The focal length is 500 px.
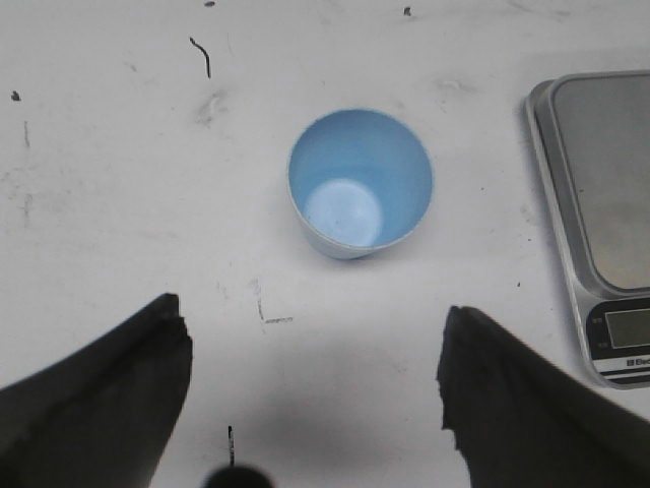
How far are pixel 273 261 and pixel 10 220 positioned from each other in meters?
0.16

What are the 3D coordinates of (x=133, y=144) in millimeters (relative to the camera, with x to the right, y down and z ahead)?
(-127, -51, 331)

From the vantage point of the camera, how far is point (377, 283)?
0.32 m

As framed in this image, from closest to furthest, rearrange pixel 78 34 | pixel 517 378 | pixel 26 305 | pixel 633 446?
pixel 633 446, pixel 517 378, pixel 26 305, pixel 78 34

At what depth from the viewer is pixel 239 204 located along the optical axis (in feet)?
1.07

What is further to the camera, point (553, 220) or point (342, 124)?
point (553, 220)

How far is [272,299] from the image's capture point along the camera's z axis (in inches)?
12.27

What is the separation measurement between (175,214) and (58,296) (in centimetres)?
8.3

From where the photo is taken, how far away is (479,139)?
1.158 feet

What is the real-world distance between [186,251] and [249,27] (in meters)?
0.17

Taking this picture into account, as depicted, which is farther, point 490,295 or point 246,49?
point 246,49

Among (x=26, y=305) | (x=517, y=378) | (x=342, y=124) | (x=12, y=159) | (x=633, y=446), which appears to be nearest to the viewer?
(x=633, y=446)

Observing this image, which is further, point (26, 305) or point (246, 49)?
point (246, 49)

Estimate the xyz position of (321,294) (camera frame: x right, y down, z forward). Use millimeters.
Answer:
(-3, 46, 315)

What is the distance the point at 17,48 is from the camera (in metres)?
0.34

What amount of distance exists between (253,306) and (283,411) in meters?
0.06

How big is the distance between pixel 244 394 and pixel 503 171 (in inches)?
8.89

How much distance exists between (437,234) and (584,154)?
0.10 meters

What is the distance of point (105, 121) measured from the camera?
0.33 metres

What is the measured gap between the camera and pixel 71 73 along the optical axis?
0.34 metres

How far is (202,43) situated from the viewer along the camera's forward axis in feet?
1.17

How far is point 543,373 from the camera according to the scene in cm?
8.3

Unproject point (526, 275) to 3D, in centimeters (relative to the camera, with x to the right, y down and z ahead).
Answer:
(13.2, 3.5, 32.9)
